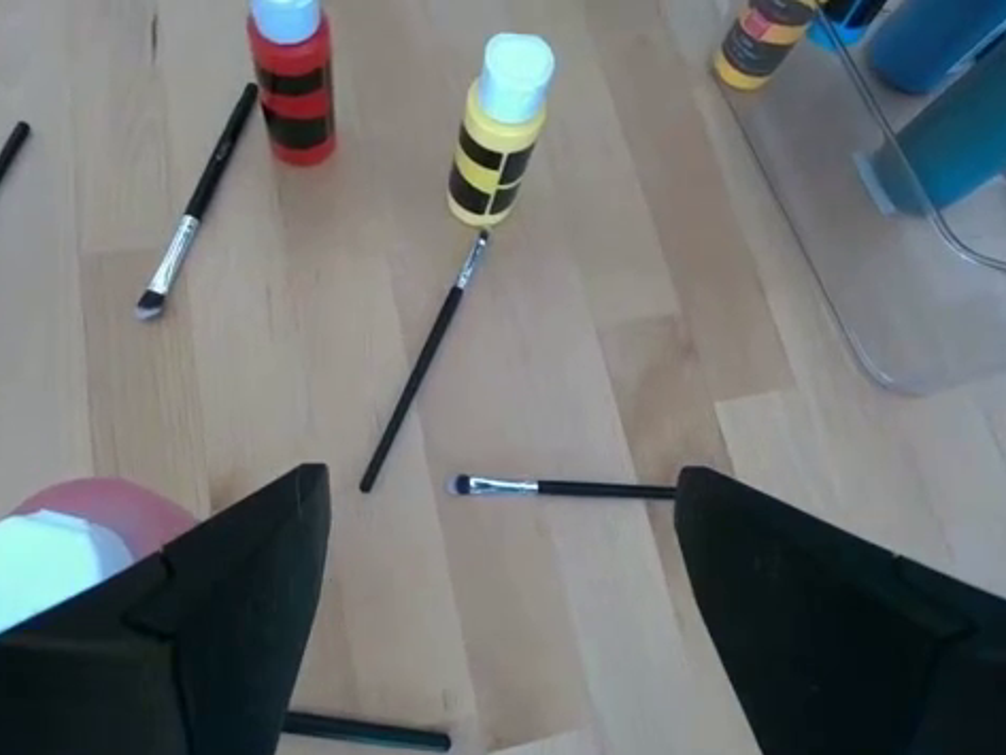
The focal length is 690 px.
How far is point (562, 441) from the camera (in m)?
0.318
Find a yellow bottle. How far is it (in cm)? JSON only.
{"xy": [507, 94], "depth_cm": 26.2}
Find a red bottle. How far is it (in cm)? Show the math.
Position in the image: (309, 135)
Edges: (259, 84), (331, 80)
Span in pixels = sqrt((331 - 259)^2 + (84 - 80)^2) = 72 px
Physical span ≈ 3.1 cm
Depth = focal length * physical span / span in pixels = 690 * 3.1 / 72 = 29.7 cm
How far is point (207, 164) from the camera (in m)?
0.341
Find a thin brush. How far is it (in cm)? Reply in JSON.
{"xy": [483, 235], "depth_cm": 34.4}
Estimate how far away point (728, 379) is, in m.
0.337
